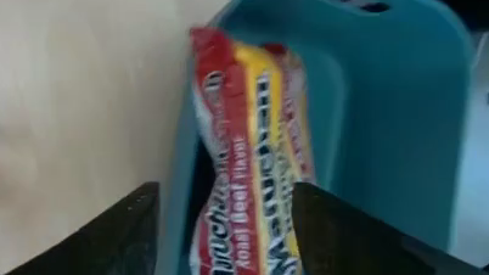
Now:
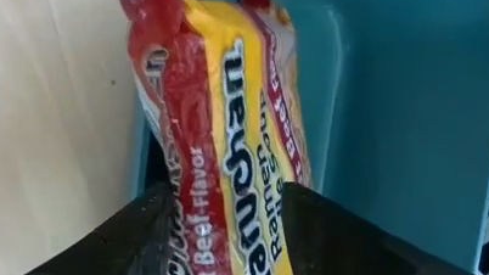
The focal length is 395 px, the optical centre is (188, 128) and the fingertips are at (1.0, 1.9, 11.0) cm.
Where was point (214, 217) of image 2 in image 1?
[249, 188]
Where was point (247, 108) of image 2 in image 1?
[270, 118]
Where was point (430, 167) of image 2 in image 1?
[410, 179]
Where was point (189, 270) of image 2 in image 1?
[227, 229]
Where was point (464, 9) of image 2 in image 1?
[432, 62]
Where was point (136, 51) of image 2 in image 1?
[201, 74]
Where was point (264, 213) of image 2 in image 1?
[280, 196]
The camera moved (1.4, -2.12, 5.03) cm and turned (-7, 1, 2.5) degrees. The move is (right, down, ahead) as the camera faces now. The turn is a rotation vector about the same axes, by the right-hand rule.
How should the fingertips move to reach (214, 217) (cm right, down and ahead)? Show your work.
Same point in image 1: (249, 188)
Lens distortion: small
Corrected for the turn = (249, 188) rotated by (7, -1, -2.5) degrees = (243, 137)
Shift in y = 137 - 217 = -80 px
Pixels from centre = 137 - 128 = 9 px
Depth = (focal length * move down - pixels from centre * move ahead) / shift = (395 * (-2.12) - 9 * 5.03) / (-80) = (-837.4 - 45.27) / (-80) = -882.67 / (-80) = 11.0 cm
Right of the camera = (x - centre x) * depth / focal length = (214 - 188) * 11.0 / 395 = 0.7 cm
Down from the camera = (y - centre y) * depth / focal length = (217 - 128) * 11.0 / 395 = 2.5 cm
Offset = (right, down, depth) - fingertips = (0.7, 2.5, 11.0) - (1.0, 1.9, 11.0) = (-0.3, 0.6, 0.0) cm
Between the fingers? yes
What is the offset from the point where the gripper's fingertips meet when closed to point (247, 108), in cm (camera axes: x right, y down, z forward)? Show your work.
Same point in image 1: (270, 118)
Lens distortion: small
Corrected for the turn = (270, 118) rotated by (7, -1, -2.5) degrees = (262, 66)
Shift in y = 66 - 108 = -42 px
Pixels from centre = 66 - 128 = -62 px
Depth = (focal length * move down - pixels from centre * move ahead) / shift = (395 * (-2.12) - (-62) * 5.03) / (-42) = (-837.4 - (-311.86)) / (-42) = -525.54 / (-42) = 12.5 cm
Right of the camera = (x - centre x) * depth / focal length = (247 - 188) * 12.5 / 395 = 1.9 cm
Down from the camera = (y - centre y) * depth / focal length = (108 - 128) * 12.5 / 395 = -0.6 cm
Offset = (right, down, depth) - fingertips = (1.9, -0.6, 12.5) - (1.0, 1.9, 11.0) = (0.9, -2.5, 1.5) cm
Between the fingers? no
